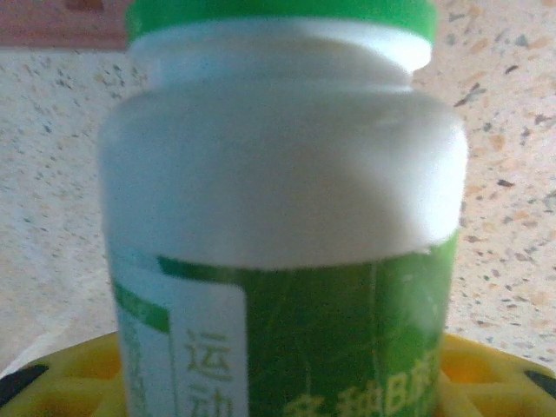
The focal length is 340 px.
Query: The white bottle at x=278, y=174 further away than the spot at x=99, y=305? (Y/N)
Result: N.
